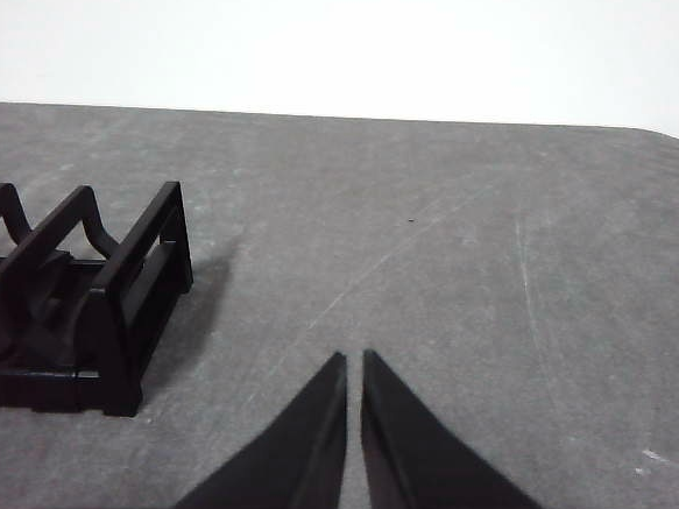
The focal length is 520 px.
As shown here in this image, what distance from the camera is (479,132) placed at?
681mm

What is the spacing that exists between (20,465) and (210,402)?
0.087 m

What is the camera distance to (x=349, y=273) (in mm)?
388

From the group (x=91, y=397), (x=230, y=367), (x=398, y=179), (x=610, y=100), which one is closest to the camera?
(x=91, y=397)

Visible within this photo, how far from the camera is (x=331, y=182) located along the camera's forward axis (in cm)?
52.6

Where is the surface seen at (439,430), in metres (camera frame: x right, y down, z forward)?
(0.016, 0.028, 0.085)

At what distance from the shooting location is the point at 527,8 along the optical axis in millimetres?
630

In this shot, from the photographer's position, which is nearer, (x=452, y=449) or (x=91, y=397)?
(x=452, y=449)

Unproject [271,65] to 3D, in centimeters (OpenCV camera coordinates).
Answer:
(-8.6, -24.2, 67.2)

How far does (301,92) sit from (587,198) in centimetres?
37.9

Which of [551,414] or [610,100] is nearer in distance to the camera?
[551,414]

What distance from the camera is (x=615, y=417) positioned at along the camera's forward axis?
27.9cm

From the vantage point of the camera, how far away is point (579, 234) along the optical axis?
452 millimetres

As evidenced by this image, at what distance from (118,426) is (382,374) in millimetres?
208

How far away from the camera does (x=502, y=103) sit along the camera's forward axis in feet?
2.268

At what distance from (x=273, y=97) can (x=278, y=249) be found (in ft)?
1.146

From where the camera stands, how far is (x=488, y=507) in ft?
0.215

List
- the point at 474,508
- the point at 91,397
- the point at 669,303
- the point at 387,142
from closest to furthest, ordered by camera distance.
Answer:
the point at 474,508, the point at 91,397, the point at 669,303, the point at 387,142

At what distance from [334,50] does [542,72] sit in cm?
26.9

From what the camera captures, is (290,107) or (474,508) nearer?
(474,508)

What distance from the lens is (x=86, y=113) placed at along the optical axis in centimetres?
67.8

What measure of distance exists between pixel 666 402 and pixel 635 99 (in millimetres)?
531

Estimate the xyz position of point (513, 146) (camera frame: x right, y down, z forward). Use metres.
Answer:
(0.214, -0.134, 0.641)
